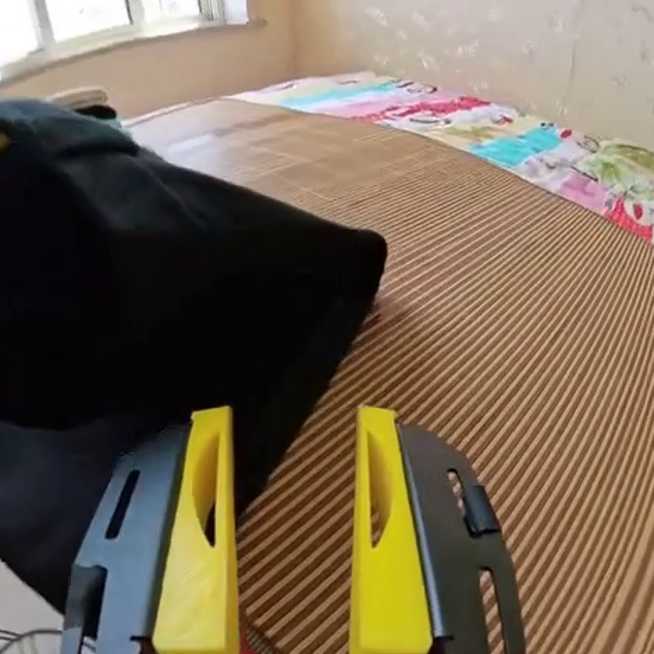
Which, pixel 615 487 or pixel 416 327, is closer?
pixel 615 487

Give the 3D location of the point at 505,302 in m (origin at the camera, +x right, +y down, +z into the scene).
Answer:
(0.194, -0.033, 0.409)

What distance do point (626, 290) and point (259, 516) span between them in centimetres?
54.6

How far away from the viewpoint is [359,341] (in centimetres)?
35.1

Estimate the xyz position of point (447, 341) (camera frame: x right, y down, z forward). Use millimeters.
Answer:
(111, 11, 356)

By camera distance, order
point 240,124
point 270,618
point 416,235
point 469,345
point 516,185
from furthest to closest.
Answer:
point 240,124
point 516,185
point 416,235
point 469,345
point 270,618

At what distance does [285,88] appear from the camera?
53.56 inches

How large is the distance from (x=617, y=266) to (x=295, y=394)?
53.0 centimetres

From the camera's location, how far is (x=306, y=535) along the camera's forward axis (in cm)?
21.9

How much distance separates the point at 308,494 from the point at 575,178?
0.938 metres

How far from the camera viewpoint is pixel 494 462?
0.853 feet

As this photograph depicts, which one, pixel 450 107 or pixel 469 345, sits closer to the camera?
pixel 469 345

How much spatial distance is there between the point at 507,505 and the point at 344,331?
19.6 cm

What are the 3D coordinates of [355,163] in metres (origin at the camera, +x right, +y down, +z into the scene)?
(0.055, -0.304, 0.709)

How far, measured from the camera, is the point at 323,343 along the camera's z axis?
33.3cm

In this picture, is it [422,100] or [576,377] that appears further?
[422,100]

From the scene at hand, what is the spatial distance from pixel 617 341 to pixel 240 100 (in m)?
1.269

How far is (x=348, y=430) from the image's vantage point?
279 mm

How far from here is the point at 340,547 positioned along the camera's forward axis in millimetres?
213

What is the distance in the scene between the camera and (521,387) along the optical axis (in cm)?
31.8

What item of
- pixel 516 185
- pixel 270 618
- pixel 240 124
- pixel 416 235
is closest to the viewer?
pixel 270 618

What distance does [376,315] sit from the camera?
1.253 feet

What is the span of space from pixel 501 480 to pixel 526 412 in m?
0.074
